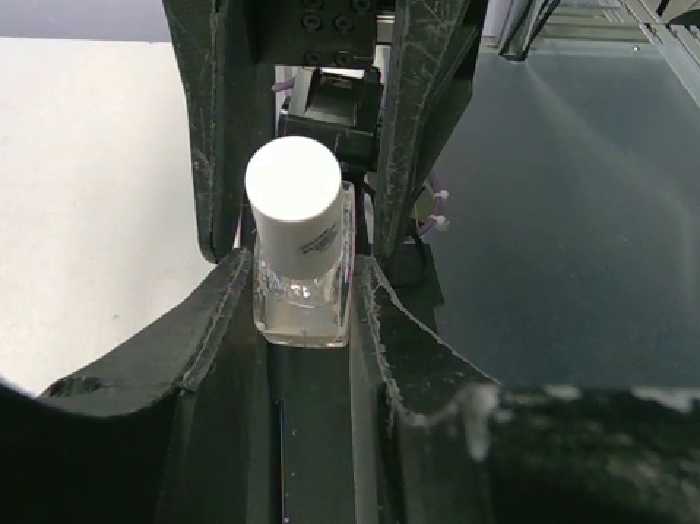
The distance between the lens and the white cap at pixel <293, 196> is 9.9 cm.
